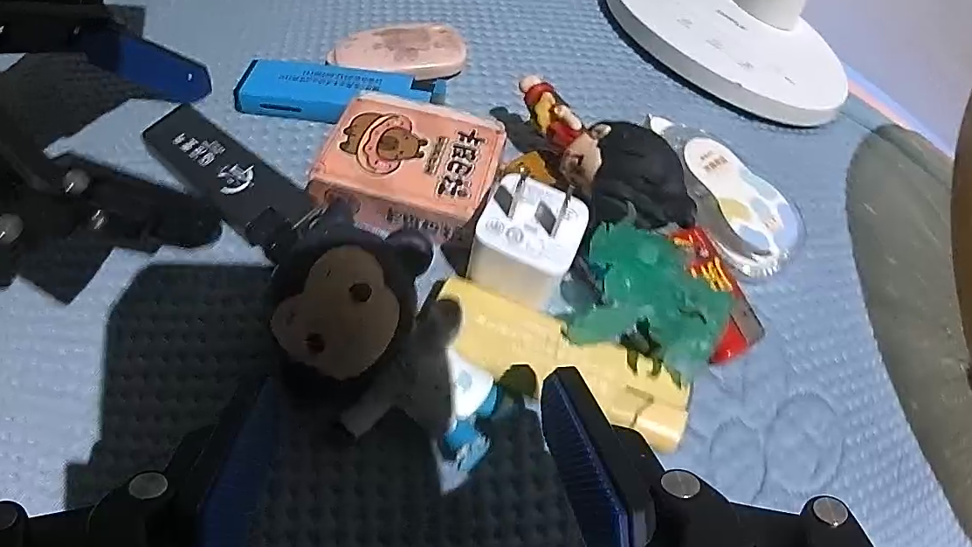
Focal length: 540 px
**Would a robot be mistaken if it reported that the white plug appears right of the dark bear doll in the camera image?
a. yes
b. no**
b.

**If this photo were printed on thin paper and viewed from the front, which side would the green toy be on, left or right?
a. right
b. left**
a.

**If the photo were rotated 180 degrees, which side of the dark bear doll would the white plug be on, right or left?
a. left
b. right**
a.

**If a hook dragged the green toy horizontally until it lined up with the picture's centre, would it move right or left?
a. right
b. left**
b.

